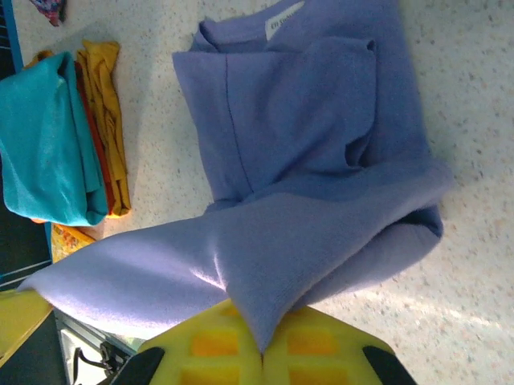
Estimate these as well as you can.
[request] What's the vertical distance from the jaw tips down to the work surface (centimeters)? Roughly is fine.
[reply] 17
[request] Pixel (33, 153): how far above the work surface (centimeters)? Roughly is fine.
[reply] 7
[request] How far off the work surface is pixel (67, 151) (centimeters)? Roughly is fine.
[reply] 6
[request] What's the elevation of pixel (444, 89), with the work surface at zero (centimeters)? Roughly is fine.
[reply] 0
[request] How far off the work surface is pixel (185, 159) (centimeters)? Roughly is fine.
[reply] 0
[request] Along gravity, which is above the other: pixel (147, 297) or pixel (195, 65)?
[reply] pixel (147, 297)
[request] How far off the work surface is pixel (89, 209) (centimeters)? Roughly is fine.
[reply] 5
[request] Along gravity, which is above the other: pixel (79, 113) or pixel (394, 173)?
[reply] pixel (79, 113)
